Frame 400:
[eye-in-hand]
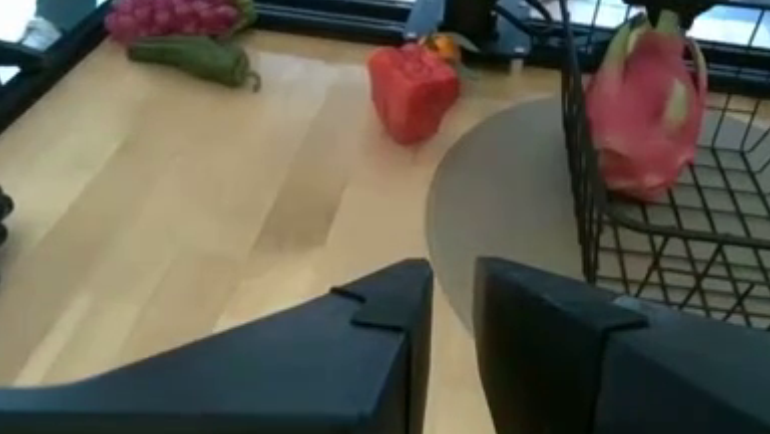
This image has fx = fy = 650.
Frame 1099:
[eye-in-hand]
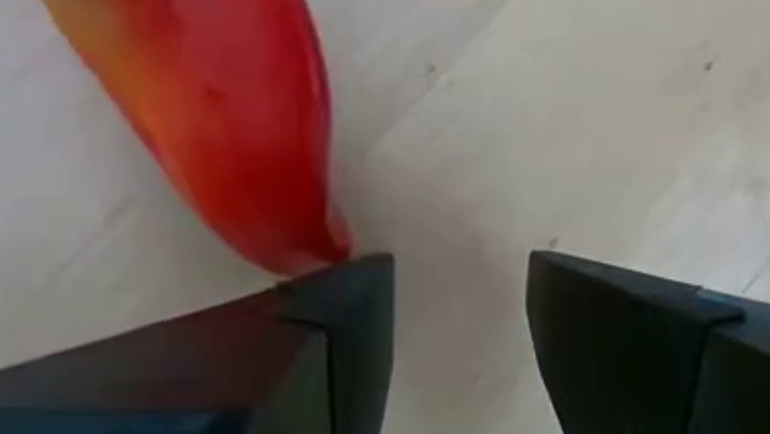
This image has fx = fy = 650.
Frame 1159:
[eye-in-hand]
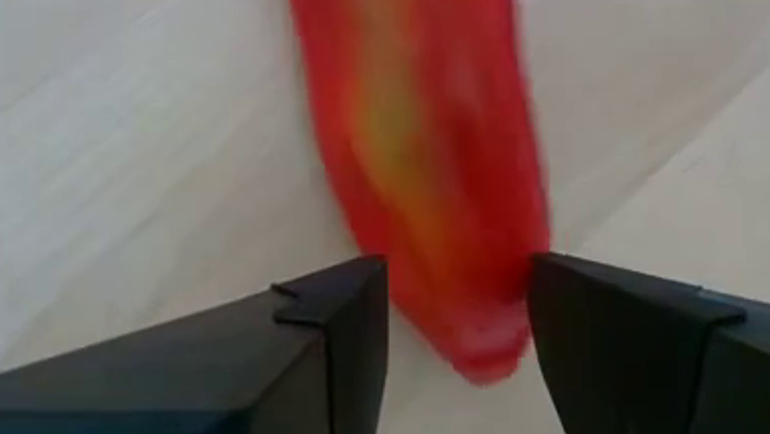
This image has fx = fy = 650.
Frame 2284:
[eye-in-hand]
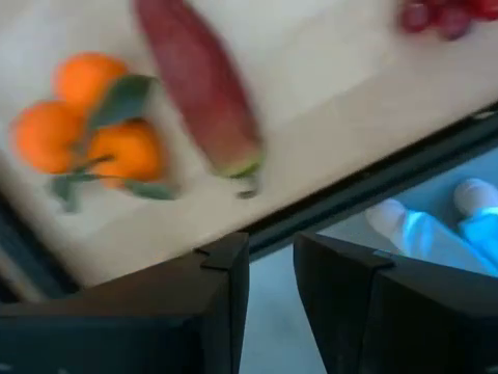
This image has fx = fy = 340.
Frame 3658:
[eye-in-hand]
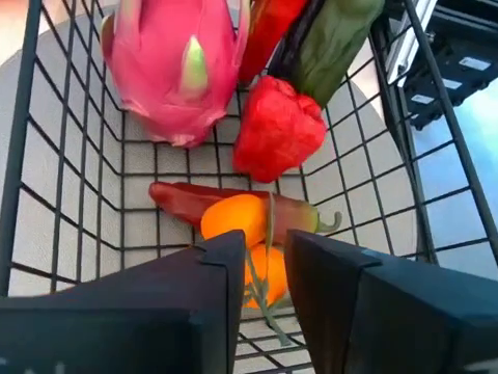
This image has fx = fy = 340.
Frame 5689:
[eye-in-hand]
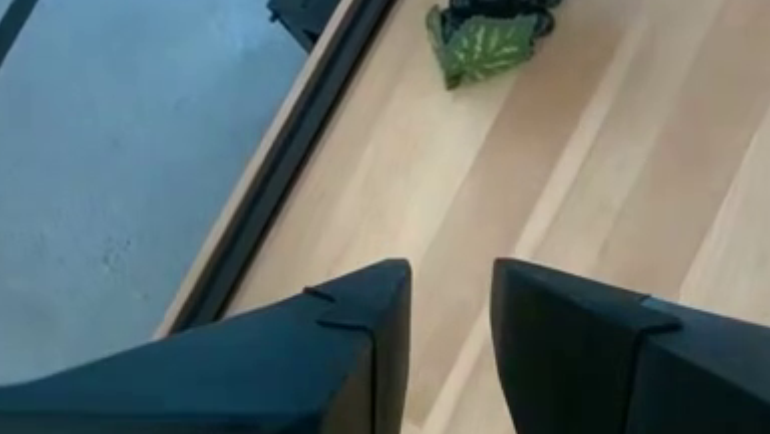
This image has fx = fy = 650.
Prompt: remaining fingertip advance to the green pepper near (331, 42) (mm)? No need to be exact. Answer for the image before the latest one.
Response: Along the tool axis, the green pepper near (331, 42) sits beyond the tool tip by 168 millimeters.

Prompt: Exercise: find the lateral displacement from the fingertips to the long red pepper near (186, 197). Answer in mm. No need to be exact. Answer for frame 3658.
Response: I need to move sideways to line up with the long red pepper near (186, 197), and the move is 45 millimeters to the left.

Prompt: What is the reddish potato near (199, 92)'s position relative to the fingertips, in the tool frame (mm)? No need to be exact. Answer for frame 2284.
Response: Seen from the gripper's frame, the fingertips reach the reddish potato near (199, 92) by moving 30 millimeters to the left, 43 millimeters up and 91 millimeters forward.

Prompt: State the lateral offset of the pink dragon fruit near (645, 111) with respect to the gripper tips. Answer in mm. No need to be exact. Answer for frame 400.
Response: The horizontal offset in the image from the tool tip to the pink dragon fruit near (645, 111) is 163 millimeters to the right.

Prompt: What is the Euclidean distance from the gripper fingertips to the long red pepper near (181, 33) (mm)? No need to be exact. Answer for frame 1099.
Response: The gap between the jaw tips and the long red pepper near (181, 33) is about 59 millimeters.

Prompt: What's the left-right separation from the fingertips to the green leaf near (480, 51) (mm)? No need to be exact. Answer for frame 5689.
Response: The off-center distance of the green leaf near (480, 51) from the gripper centerline is 39 millimeters to the right.

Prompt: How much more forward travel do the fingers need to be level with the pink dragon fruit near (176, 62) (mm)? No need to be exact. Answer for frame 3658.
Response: Measured along the approach axis, the fingertips are short of the pink dragon fruit near (176, 62) by 125 millimeters.

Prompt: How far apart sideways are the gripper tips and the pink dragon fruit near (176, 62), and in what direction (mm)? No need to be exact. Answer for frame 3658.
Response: The lateral shift required before the jaws line up with the pink dragon fruit near (176, 62) is 47 millimeters to the left.

